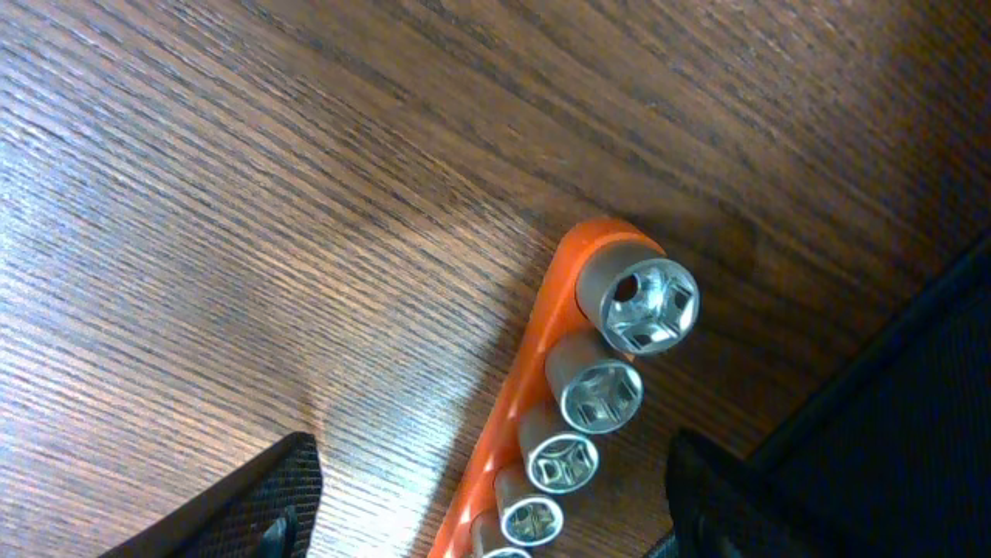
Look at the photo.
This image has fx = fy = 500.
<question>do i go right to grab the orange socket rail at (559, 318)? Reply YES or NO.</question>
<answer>YES</answer>
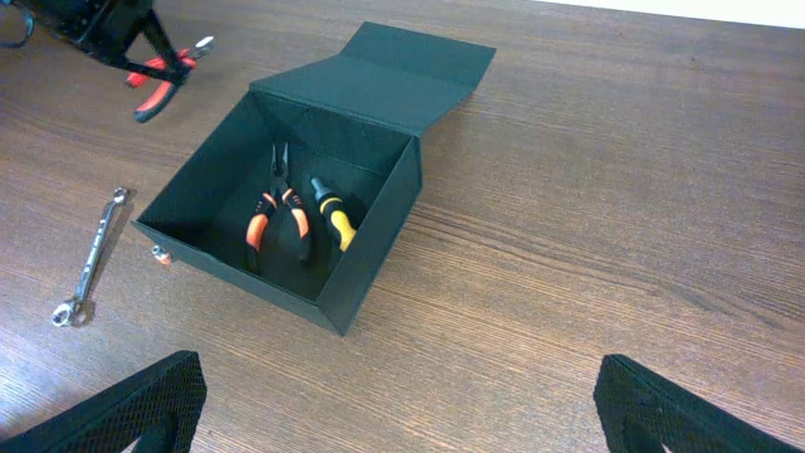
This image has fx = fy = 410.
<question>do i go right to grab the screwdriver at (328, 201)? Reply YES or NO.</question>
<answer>NO</answer>
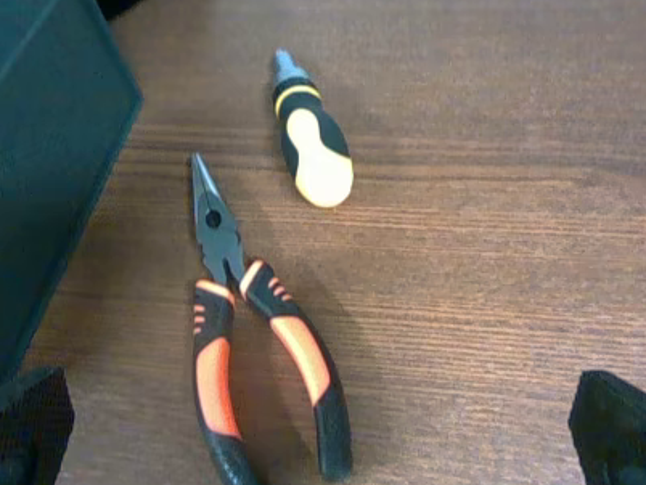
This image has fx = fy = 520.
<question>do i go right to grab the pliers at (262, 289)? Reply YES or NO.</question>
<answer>NO</answer>
